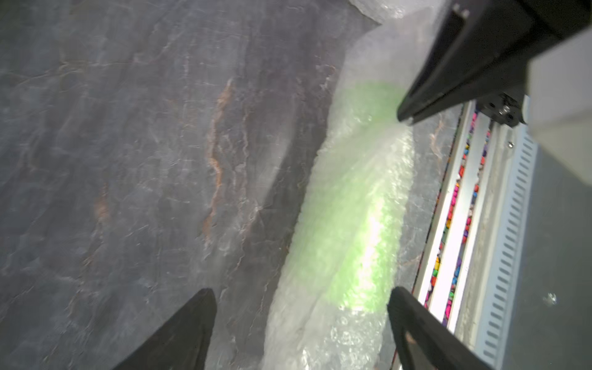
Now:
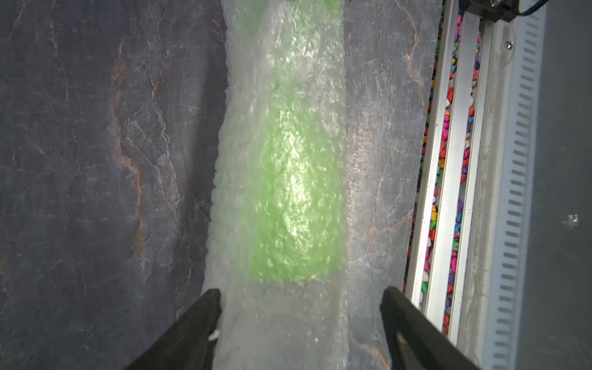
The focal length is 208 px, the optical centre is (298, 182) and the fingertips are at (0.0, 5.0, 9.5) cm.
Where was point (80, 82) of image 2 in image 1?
[196, 98]
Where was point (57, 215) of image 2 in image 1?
[154, 190]
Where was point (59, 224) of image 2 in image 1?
[154, 197]
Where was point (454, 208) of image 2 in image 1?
[454, 263]
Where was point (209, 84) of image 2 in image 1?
[285, 121]
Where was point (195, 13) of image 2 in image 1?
[286, 70]
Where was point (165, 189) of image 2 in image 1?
[236, 190]
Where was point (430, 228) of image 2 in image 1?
[433, 275]
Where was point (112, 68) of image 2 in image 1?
[220, 94]
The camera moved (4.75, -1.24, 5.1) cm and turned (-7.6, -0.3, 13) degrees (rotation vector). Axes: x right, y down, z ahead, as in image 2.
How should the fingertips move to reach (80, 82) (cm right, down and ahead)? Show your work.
Match in image 1: (196, 98)
Lens distortion: small
With the camera's turn undone = (196, 98) rotated by (7.6, 0.3, -13) degrees = (171, 92)
Parallax in x = 171 - 80 = 91 px
Pixels from centre = 171 - 298 = -127 px
Depth = (focal length · move right - pixels from centre · move ahead) / parallax = (208 · 4.75 - (-127) · 5.1) / 91 = (988 - (-647.7)) / 91 = 1635.7 / 91 = 18.0 cm
Right of the camera ≈ -19.0 cm
Down from the camera ≈ -8.2 cm
From the fingertips = (right, down, depth) - fingertips = (-19.0, -8.2, 18.0) - (0.0, 5.0, 9.5) = (-19.0, -13.2, 8.5) cm
Would the fingertips close on that exact spot? no
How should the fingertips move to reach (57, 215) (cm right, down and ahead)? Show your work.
Match in image 1: (154, 190)
Lens distortion: small
With the camera's turn undone = (154, 190) rotated by (7.6, 0.3, -13) degrees = (159, 194)
Parallax in x = 159 - 57 = 102 px
Pixels from centre = 159 - 298 = -139 px
Depth = (focal length · move right - pixels from centre · move ahead) / parallax = (208 · 4.75 - (-139) · 5.1) / 102 = (988 - (-708.9)) / 102 = 1696.9 / 102 = 16.6 cm
Right of the camera ≈ -19.4 cm
Down from the camera ≈ 2.5 cm
From the fingertips = (right, down, depth) - fingertips = (-19.4, 2.5, 16.6) - (0.0, 5.0, 9.5) = (-19.4, -2.5, 7.1) cm
Would the fingertips close on that exact spot? no
